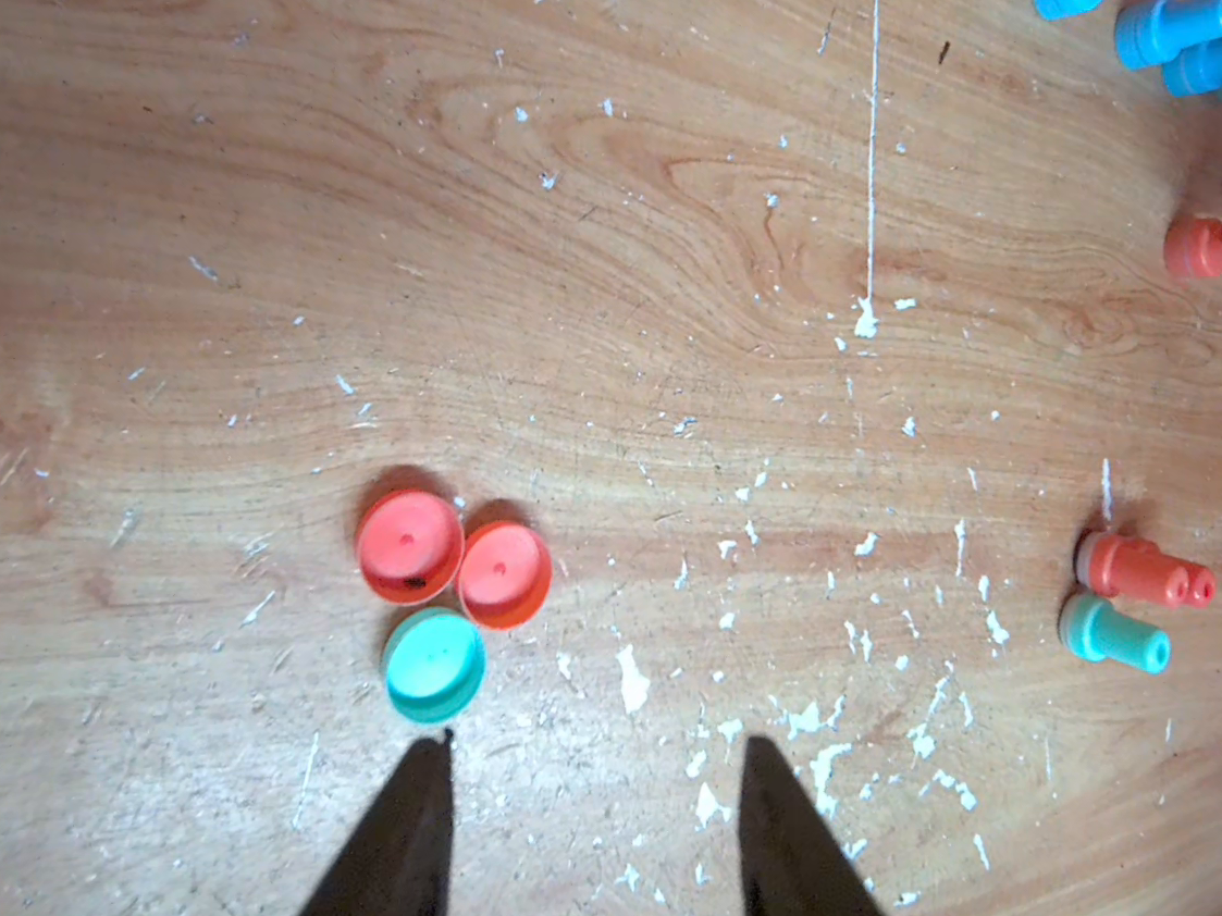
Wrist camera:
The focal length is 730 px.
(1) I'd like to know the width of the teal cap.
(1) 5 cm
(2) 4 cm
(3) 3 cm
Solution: (3)
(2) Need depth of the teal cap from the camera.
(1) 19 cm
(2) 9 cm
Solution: (1)
